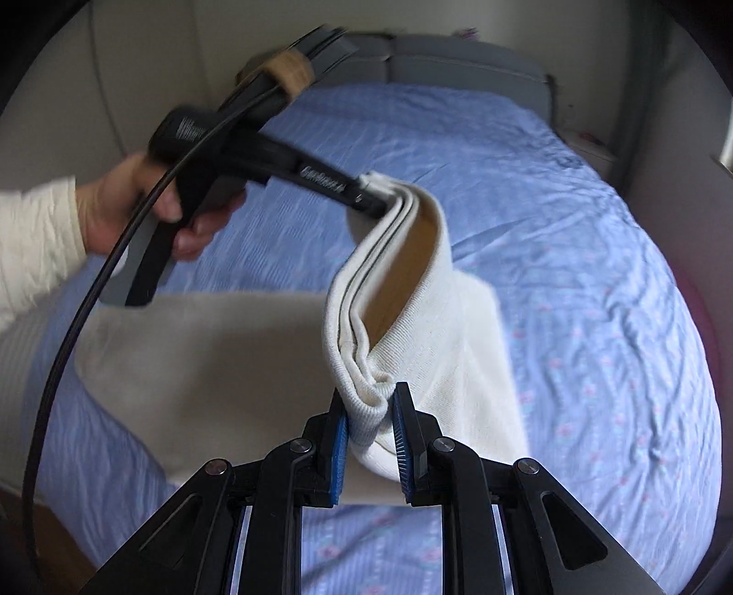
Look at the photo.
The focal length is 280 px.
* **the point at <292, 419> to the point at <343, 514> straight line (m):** 0.113
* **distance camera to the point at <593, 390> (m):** 0.276
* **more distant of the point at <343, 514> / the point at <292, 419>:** point at <292, 419>
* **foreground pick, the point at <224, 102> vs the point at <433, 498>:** point at <433, 498>
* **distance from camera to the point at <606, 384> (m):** 0.277
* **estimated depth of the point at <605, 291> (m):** 0.369
